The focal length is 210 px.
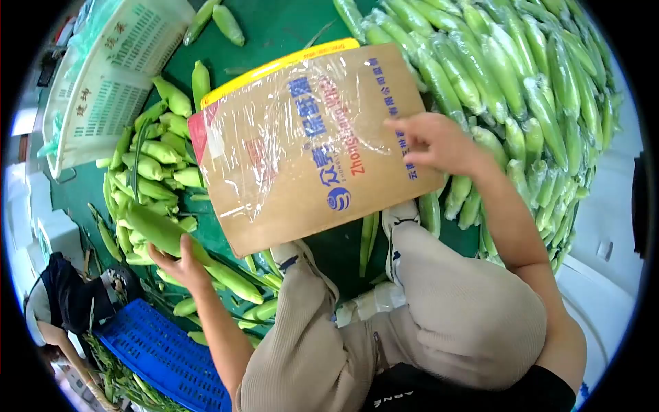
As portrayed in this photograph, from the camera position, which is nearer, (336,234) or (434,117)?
(434,117)

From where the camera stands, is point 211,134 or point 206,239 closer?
point 211,134

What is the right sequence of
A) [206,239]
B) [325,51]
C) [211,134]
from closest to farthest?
[211,134] < [325,51] < [206,239]

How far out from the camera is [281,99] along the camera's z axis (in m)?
0.319

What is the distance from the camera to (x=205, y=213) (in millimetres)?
571

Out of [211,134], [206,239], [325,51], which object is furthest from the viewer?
[206,239]

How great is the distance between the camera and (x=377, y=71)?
1.022 feet

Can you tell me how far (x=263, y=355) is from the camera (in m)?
0.216

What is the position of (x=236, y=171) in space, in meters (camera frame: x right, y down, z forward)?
(-0.157, -0.060, 0.338)

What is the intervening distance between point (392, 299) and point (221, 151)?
21.90 inches

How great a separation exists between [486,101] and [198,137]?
1.961 feet

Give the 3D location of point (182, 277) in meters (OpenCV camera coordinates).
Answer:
(-0.258, 0.128, 0.297)

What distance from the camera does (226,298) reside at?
0.614 meters

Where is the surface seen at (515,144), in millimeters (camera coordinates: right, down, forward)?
(430, -141, 321)

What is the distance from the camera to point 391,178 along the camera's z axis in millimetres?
358

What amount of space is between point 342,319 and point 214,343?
37.3cm

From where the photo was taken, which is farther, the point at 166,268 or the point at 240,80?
the point at 240,80

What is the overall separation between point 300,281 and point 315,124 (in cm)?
29.8

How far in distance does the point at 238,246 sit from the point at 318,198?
17.8cm

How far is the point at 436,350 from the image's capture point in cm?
17.6

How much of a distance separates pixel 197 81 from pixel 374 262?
29.30 inches

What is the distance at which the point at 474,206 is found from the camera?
19.25 inches

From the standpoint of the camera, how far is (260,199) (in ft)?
1.162
